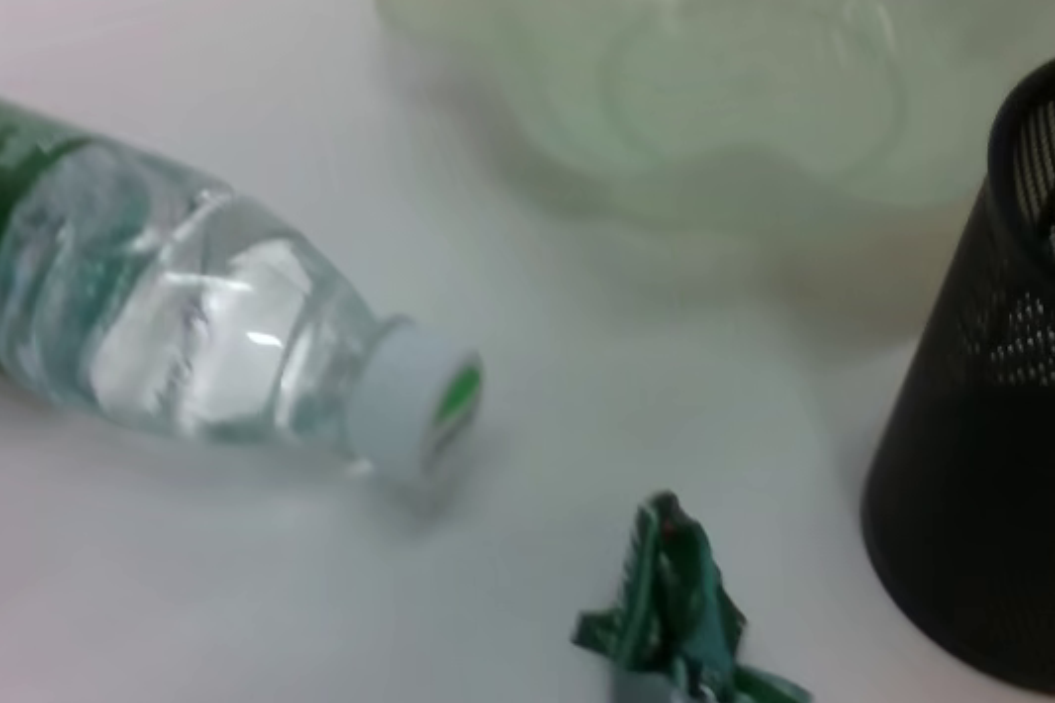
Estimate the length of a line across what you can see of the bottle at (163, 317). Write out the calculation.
Actual span ≈ 5.7 cm
Endpoints: (124, 424), (214, 181)
Span in the image = √((214 - 124)² + (424 - 181)²) = 259 px
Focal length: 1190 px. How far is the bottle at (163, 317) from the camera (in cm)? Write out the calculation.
Distance = focal length · actual span / span in the image = 1190 · 5.7 / 259 = 26.2 cm
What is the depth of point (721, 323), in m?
0.314
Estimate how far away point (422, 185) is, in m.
0.344
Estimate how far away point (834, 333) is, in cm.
31.3
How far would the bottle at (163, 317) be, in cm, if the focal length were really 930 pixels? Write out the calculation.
Distance = focal length · actual span / span in the image = 930 · 5.7 / 259 = 20.5 cm
